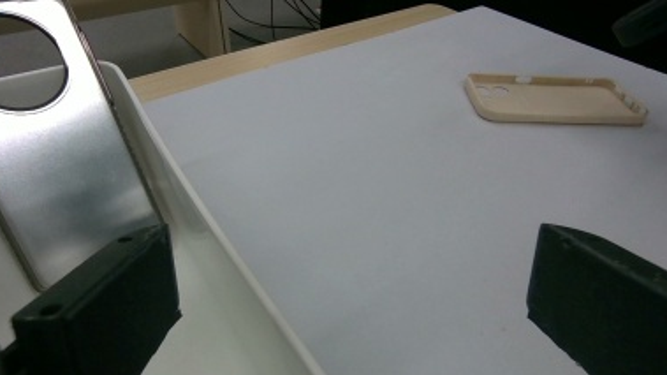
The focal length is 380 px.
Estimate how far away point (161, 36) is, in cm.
200.6
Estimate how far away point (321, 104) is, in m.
0.385
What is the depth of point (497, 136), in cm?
36.0
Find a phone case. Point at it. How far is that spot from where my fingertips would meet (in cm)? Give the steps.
Where the fingertips would meet: pixel (353, 237), depth ≈ 11.4 cm
Phone case: pixel (557, 99), depth ≈ 40.7 cm
Forward = object depth - fingertip depth = 40.7 - 11.4 = 29.3 cm
Right of the fingertips ≈ 24.3 cm
Down from the fingertips ≈ -12.8 cm
Straight-line distance = √(forward² + right² + down²) = √(29.3² + 24.3² + (-12.8)²) = 40.2 cm
